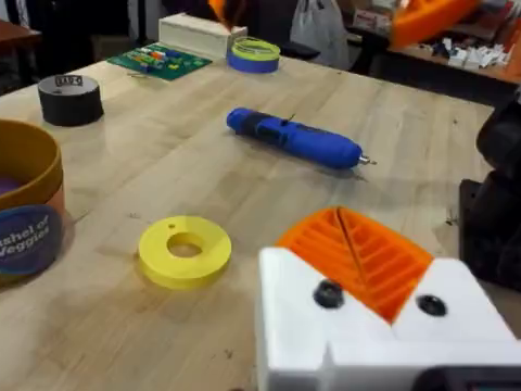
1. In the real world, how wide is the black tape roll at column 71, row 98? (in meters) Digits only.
0.085
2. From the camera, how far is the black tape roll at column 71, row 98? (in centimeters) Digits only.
56.9
